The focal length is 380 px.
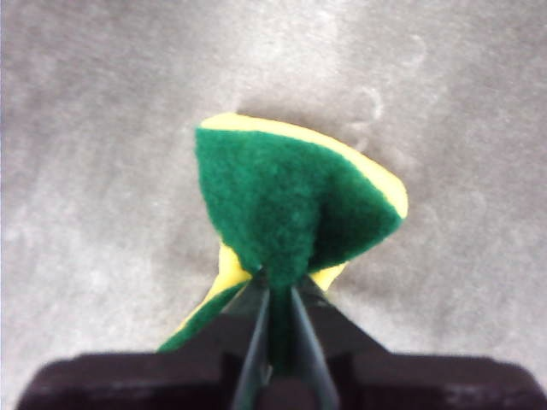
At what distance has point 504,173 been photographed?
131 mm

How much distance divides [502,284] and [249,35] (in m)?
0.123

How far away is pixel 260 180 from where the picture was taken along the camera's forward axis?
0.119 metres

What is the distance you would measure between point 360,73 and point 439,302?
3.34 inches

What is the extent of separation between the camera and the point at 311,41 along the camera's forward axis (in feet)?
0.439

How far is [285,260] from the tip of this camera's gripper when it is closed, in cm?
1.8

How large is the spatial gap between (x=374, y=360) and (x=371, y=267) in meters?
0.081

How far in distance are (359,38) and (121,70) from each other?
3.35 inches

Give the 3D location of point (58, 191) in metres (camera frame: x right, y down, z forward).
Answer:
(-0.082, -0.005, 0.144)

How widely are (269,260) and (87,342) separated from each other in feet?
0.270

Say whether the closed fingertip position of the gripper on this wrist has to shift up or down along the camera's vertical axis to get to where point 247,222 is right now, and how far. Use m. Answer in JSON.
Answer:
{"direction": "up", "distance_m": 0.020}

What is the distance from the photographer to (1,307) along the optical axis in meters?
0.148

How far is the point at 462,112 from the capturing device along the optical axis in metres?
0.131

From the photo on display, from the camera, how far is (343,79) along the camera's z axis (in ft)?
0.438

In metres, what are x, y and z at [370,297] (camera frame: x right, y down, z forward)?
(0.032, 0.033, 0.137)

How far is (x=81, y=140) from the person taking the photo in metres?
0.142

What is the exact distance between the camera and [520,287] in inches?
5.24

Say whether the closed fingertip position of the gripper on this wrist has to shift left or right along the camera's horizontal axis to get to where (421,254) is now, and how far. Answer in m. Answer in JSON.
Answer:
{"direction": "right", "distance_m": 0.050}

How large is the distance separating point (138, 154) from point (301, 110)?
6.1 cm

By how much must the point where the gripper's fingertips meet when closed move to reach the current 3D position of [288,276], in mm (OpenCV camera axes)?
(3, -4, -16)

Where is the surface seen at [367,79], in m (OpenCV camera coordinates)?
(0.030, -0.043, 0.133)

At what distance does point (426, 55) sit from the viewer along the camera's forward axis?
0.431 ft
